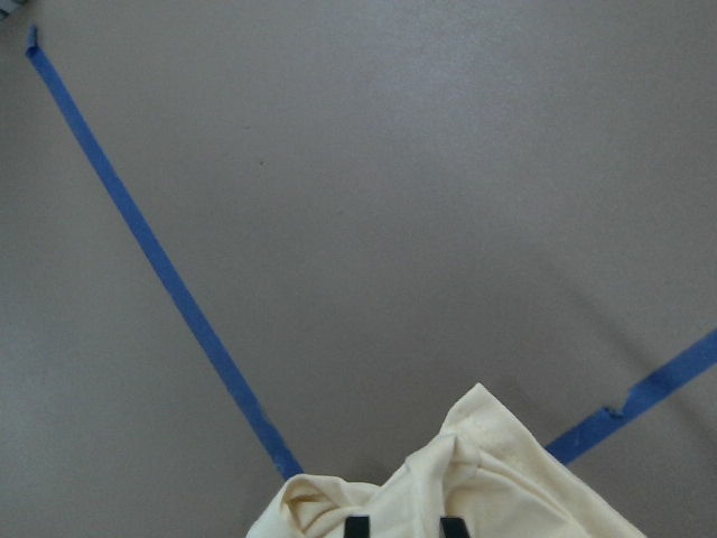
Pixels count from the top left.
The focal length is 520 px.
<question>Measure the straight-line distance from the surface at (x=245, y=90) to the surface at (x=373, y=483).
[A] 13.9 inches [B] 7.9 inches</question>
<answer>B</answer>
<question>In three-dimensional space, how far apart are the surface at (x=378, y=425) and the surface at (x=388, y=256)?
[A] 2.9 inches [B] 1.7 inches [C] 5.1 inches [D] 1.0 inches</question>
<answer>A</answer>
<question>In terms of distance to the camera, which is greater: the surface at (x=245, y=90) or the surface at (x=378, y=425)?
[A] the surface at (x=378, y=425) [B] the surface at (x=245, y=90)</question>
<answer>B</answer>
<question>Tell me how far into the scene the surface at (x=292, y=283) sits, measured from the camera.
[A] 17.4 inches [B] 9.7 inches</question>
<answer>B</answer>
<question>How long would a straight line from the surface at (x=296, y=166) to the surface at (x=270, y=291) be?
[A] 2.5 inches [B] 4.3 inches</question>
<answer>A</answer>
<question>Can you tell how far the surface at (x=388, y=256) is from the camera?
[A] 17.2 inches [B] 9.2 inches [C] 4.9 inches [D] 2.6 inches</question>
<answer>B</answer>
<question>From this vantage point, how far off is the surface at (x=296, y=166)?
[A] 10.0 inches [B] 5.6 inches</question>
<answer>A</answer>
